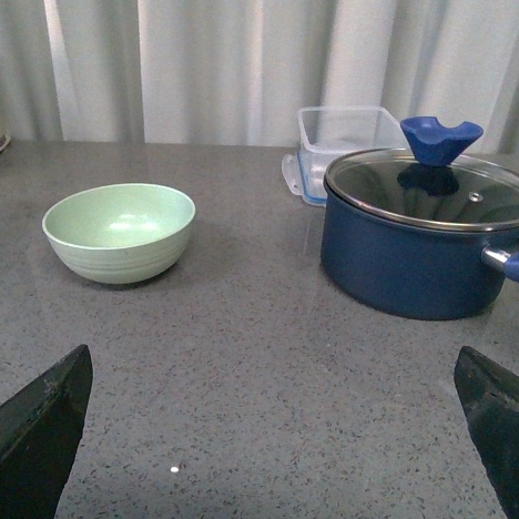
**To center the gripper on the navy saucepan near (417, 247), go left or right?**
right

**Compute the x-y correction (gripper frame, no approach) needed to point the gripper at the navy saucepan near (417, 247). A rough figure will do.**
13cm to the right and 8cm down

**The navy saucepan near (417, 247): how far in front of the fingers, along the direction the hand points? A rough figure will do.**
~20cm

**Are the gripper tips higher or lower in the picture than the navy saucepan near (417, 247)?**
lower

